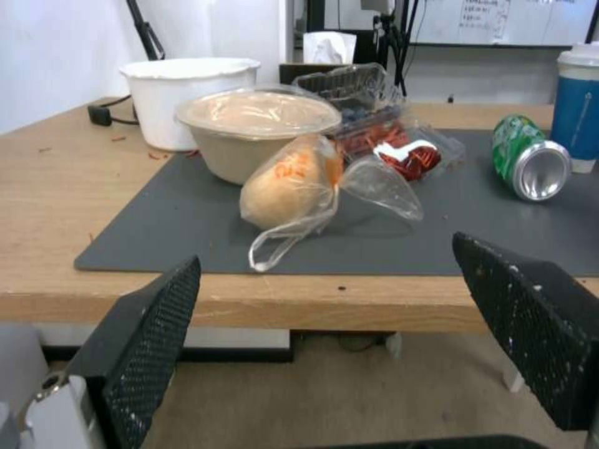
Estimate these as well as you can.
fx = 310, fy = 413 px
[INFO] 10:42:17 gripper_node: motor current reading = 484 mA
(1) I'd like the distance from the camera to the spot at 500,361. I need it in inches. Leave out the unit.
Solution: 47.1
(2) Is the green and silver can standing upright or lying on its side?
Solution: Lying on its side
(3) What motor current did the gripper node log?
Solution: The gripper node logged a motor current of 484 mA.
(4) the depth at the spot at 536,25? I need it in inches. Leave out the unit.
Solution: 92.3
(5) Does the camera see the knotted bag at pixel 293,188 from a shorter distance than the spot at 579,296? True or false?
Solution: False
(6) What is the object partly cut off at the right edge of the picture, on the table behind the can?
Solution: A blue cup with a white lid
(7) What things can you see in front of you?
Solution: I can see a white tub, a lidded bowl, a bread roll in a clear plastic bag, clear and red plastic packaging, a green can, a blue cup, a tissue box and a dark grey mat on a wooden table.
